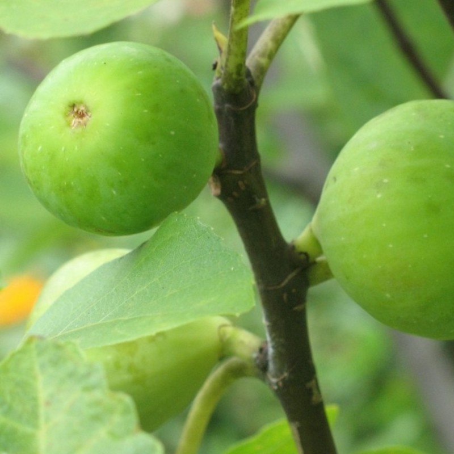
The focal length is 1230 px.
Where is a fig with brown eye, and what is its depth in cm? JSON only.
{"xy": [117, 139], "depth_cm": 24.8}
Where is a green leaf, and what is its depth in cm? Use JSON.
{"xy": [152, 288], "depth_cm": 24.7}
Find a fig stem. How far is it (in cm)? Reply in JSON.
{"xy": [268, 47], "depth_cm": 28.8}
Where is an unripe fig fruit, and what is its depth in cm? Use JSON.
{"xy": [146, 356], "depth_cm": 29.8}
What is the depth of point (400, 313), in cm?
26.1
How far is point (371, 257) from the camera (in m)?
0.259
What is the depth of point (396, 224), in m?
0.255
